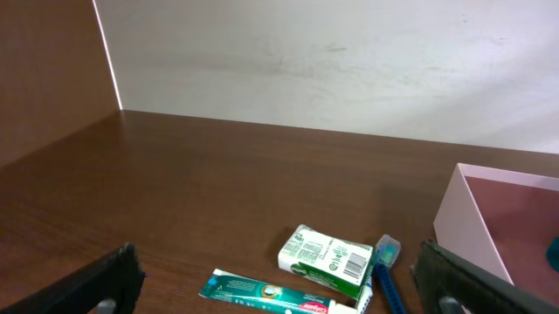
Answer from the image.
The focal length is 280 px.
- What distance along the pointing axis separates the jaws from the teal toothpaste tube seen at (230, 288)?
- About 116mm
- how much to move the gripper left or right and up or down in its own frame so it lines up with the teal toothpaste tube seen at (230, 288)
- Left: 47mm, then down: 158mm
